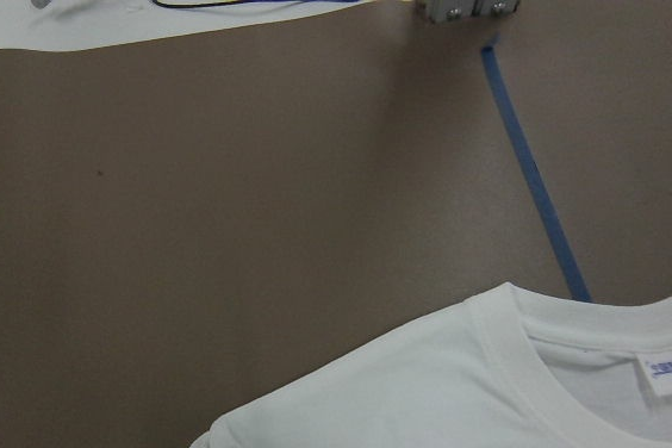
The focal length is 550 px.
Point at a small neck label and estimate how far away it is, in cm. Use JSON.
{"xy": [654, 364], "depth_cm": 29.0}
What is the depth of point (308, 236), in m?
0.33
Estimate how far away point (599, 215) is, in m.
0.33
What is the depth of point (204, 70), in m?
0.39
